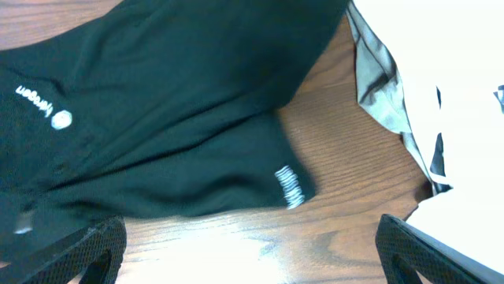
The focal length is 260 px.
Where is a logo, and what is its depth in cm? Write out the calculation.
Pixel: (286, 176)
Edges: (283, 167), (297, 205)
Apparent size = √((297 − 283)² + (205 − 167)²) = 40 px
Real size ≈ 5.0 cm
Depth = focal length × real size / apparent size = 260 × 5.0 / 40 = 32.5 cm
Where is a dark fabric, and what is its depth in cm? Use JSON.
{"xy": [172, 75], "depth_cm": 35.2}
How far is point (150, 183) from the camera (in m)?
0.33
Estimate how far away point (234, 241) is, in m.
0.32
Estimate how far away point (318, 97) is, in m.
0.34
